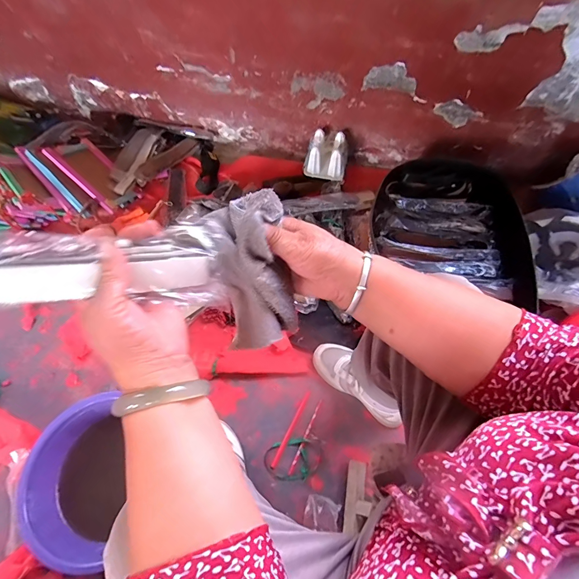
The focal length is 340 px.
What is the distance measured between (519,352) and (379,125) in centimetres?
89.3

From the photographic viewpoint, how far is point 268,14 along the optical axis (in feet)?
2.69

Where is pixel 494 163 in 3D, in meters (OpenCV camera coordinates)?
(0.626, -0.384, 1.047)

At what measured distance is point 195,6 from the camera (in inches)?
32.96

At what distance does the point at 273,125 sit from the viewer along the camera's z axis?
1105mm

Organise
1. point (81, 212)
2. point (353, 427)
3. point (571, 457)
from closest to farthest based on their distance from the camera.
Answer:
point (571, 457)
point (353, 427)
point (81, 212)

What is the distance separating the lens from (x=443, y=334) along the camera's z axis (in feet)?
1.05

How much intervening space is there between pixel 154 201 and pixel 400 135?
78.5 centimetres

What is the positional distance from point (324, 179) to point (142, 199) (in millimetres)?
581

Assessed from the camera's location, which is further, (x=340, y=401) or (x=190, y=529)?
(x=340, y=401)

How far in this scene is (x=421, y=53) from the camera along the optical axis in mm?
824

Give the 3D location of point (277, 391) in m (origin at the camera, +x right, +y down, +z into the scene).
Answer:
(-0.027, 0.241, 0.806)

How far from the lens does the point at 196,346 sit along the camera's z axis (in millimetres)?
865

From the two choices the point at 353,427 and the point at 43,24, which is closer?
the point at 353,427

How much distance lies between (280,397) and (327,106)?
81.5 centimetres

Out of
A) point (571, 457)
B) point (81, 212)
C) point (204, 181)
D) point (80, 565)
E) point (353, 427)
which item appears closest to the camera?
point (571, 457)

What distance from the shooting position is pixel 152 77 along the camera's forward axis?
1.03 m

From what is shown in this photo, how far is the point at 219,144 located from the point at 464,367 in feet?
3.70

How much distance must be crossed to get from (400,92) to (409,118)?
87 mm

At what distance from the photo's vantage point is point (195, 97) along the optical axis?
1.06m

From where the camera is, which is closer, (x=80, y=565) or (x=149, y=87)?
(x=80, y=565)

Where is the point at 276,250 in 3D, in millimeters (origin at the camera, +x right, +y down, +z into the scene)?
(-12, -37, 328)

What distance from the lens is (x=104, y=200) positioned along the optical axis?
3.157 ft
